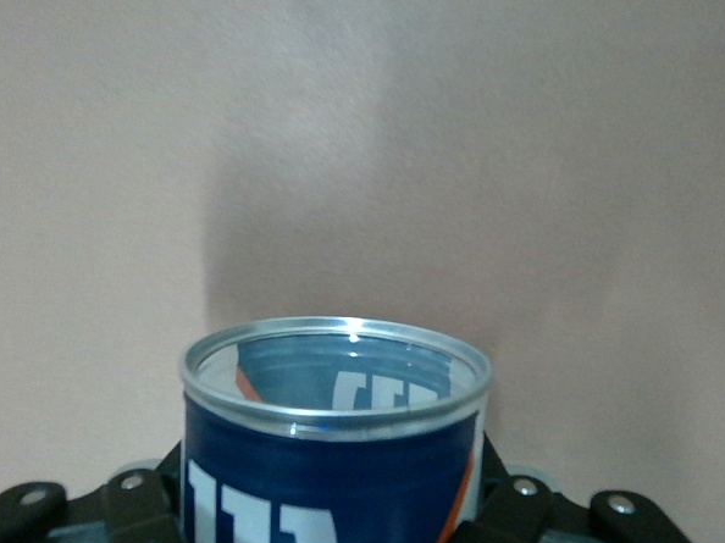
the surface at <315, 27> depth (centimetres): 15.7
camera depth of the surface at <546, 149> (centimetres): 15.5
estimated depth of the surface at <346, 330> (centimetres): 15.3
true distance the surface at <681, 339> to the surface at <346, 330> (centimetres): 11.4
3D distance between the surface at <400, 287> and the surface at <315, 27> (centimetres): 9.2
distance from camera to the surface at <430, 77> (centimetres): 15.6
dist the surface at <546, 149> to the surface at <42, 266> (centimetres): 18.3
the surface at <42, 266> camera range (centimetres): 17.3
